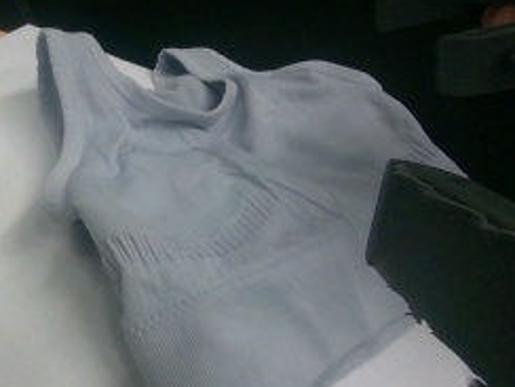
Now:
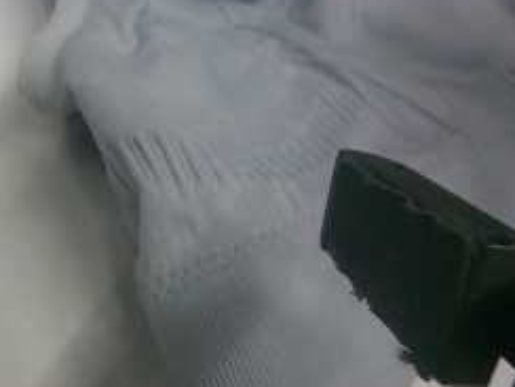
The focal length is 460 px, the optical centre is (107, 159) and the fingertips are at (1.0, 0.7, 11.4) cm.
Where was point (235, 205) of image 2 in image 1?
[181, 275]
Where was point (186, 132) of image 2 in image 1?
[150, 230]
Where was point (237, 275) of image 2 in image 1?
[183, 319]
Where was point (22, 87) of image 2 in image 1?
[44, 207]
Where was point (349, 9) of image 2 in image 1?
[273, 130]
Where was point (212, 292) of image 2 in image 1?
[168, 331]
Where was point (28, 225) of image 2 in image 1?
[49, 301]
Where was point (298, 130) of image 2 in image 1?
[229, 223]
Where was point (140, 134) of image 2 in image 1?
[120, 234]
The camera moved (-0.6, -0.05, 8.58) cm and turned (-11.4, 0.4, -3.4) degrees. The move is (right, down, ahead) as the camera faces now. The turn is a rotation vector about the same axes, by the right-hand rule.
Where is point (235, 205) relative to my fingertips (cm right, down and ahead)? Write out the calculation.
Same point in image 1: (181, 275)
Lens distortion: small
Corrected for the turn = (181, 275) rotated by (11.4, -0.4, 3.4) degrees = (171, 185)
Parallax in x = 171 - 235 = -64 px
Pixels from centre = 171 - 107 = 64 px
Depth = (focal length · move right - pixels from centre · move ahead) / parallax = (460 · (-0.6) - 64 · 8.58) / (-64) = (-276 - 549.12) / (-64) = -825.12 / (-64) = 12.9 cm
Right of the camera = (x - centre x) · depth / focal length = (235 - 107) · 12.9 / 460 = 3.6 cm
Down from the camera = (y - centre y) · depth / focal length = (205 - 159) · 12.9 / 460 = 1.3 cm
Offset = (right, down, depth) - fingertips = (3.6, 1.3, 12.9) - (1.0, 0.7, 11.4) = (2.6, 0.6, 1.5) cm
Between the fingers? maybe
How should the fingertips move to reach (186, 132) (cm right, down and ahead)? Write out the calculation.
Same point in image 1: (150, 230)
Lens distortion: small
Corrected for the turn = (150, 230) rotated by (11.4, -0.4, 3.4) degrees = (145, 140)
Parallax in x = 145 - 186 = -41 px
Pixels from centre = 145 - 107 = 38 px
Depth = (focal length · move right - pixels from centre · move ahead) / parallax = (460 · (-0.6) - 38 · 8.58) / (-41) = (-276 - 326.04) / (-41) = -602.04 / (-41) = 14.7 cm
Right of the camera = (x - centre x) · depth / focal length = (186 - 107) · 14.7 / 460 = 2.5 cm
Down from the camera = (y - centre y) · depth / focal length = (132 - 159) · 14.7 / 460 = -0.9 cm
Offset = (right, down, depth) - fingertips = (2.5, -0.9, 14.7) - (1.0, 0.7, 11.4) = (1.5, -1.6, 3.3) cm
Between the fingers? no
